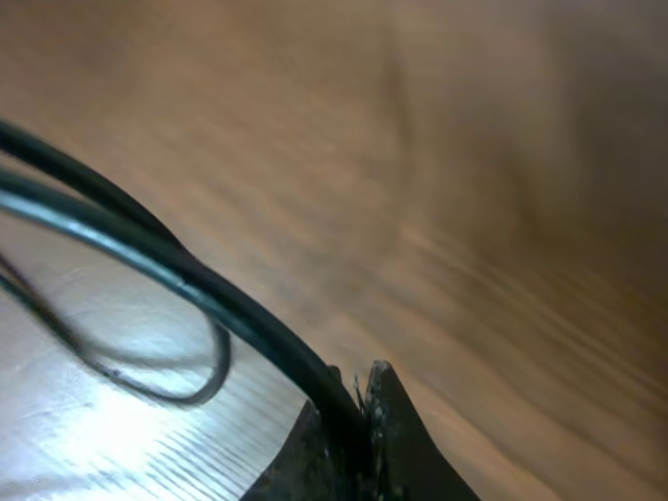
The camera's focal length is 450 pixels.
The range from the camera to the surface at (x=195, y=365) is 0.211 m.
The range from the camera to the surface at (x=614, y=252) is 0.209 m.
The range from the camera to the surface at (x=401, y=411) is 0.074 m.
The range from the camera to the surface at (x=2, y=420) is 0.212 m.
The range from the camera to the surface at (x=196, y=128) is 0.218 m.
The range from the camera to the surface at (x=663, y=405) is 0.204 m.
